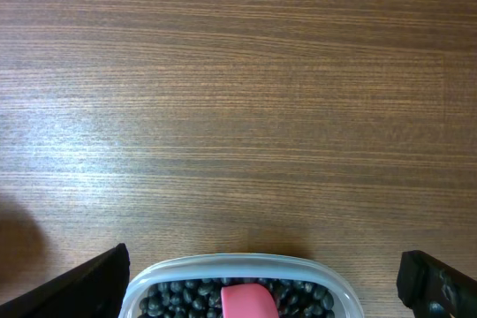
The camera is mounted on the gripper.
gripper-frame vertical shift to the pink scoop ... down 4 in
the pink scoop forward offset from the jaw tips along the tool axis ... 2 in
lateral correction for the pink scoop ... left
